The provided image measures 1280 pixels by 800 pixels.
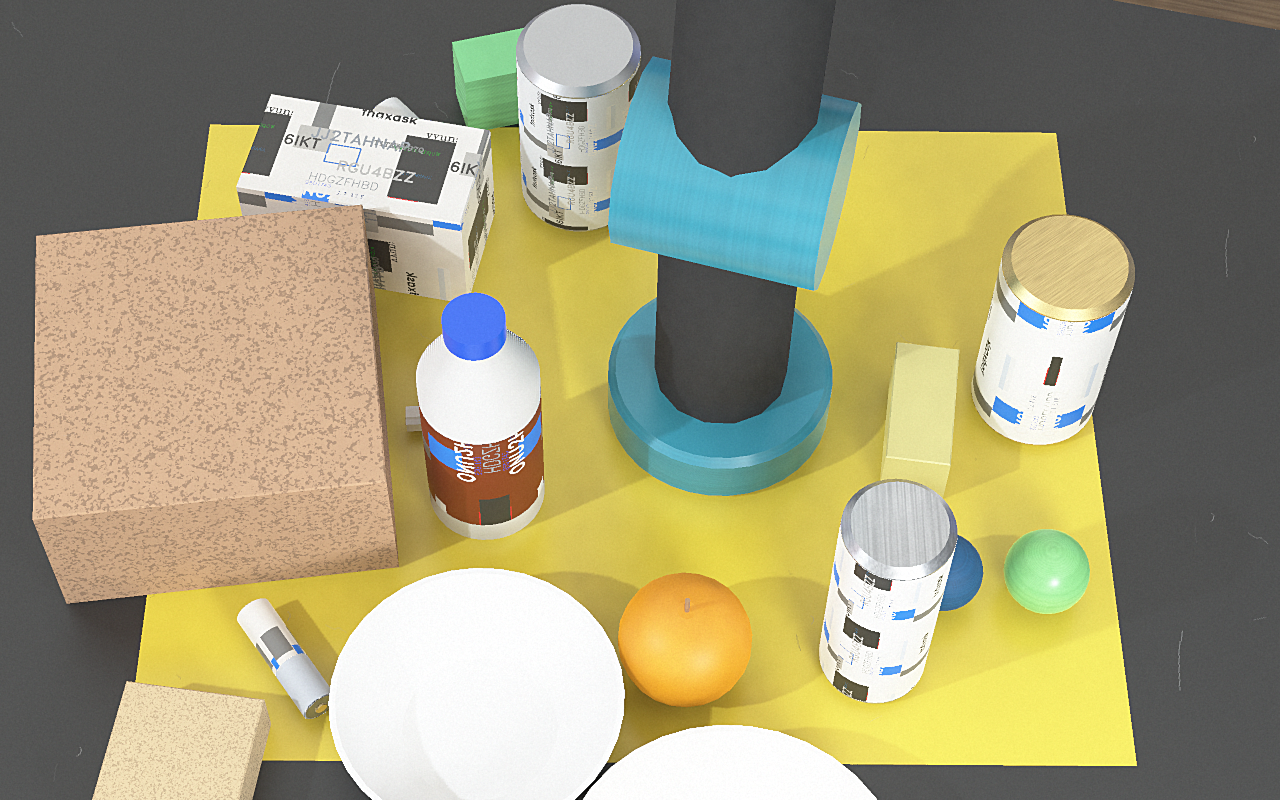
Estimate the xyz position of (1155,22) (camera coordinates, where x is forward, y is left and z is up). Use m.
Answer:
(1.394, -0.312, 0.228)

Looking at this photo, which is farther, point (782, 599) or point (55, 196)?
point (55, 196)

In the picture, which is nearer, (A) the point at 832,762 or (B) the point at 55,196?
(A) the point at 832,762

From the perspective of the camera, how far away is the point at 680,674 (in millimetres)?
1096

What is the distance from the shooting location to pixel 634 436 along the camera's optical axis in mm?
1192

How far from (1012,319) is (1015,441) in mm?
97

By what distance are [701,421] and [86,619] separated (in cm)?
32.7

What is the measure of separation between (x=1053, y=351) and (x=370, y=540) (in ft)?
1.16

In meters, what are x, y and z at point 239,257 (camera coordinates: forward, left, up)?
(1.181, 0.205, 0.073)

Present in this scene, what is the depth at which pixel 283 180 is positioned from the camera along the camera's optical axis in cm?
122.4

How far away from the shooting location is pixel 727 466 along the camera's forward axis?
1.18 meters

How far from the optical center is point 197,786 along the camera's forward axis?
1081 mm

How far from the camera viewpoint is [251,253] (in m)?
1.18

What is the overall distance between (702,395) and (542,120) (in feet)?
0.58

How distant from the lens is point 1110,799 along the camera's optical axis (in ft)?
3.66

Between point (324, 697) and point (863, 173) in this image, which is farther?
point (863, 173)

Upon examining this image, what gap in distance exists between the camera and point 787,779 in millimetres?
1096
